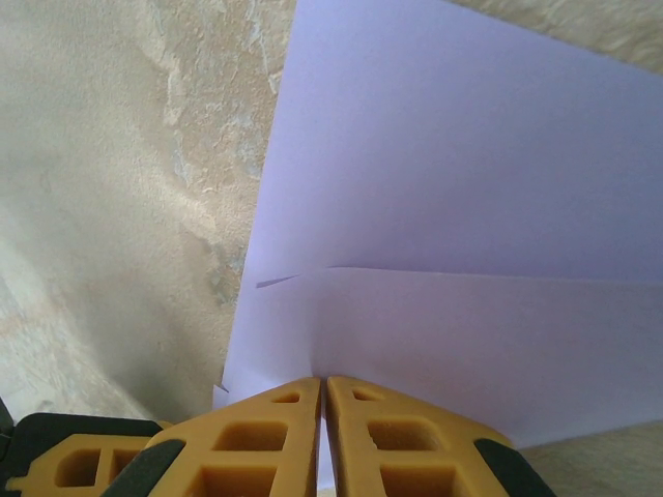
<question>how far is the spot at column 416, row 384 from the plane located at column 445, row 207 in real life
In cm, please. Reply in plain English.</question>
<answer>Looks like 3.6 centimeters.</answer>
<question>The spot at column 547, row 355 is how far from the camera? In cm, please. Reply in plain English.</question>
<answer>The camera is 6.1 centimeters from the spot at column 547, row 355.</answer>
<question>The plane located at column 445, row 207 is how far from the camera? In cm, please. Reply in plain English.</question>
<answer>Somewhere near 6.3 centimeters.</answer>
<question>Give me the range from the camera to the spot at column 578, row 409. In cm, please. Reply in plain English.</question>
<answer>6.1 centimeters from the camera.</answer>
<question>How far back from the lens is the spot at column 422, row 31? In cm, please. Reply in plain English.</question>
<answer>5.6 centimeters, roughly.</answer>
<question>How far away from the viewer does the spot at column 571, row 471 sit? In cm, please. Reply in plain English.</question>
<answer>Roughly 6.5 centimeters from the viewpoint.</answer>
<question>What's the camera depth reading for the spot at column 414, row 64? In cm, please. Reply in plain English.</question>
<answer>5.8 centimeters, roughly.</answer>
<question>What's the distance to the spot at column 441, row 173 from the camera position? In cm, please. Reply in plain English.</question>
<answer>The spot at column 441, row 173 sits about 6.2 centimeters away.</answer>
